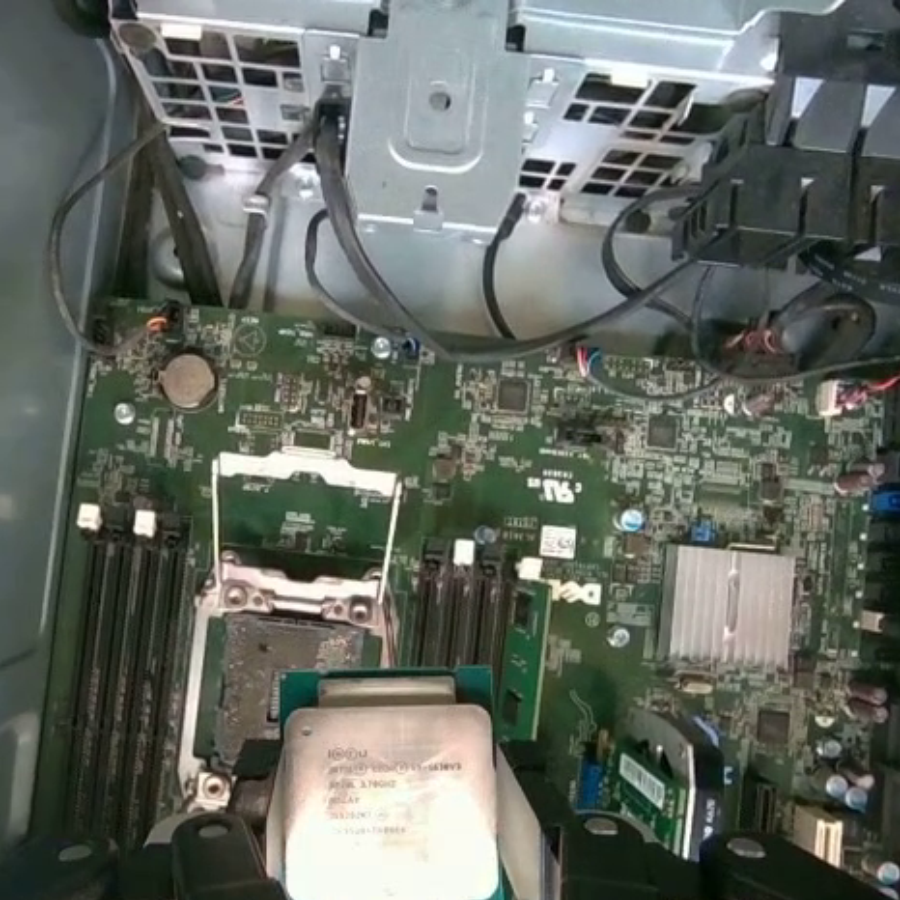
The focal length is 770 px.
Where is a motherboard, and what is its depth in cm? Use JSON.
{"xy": [306, 493], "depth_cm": 29.0}
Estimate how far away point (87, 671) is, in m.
0.284
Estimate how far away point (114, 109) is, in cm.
29.2
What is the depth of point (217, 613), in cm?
28.6
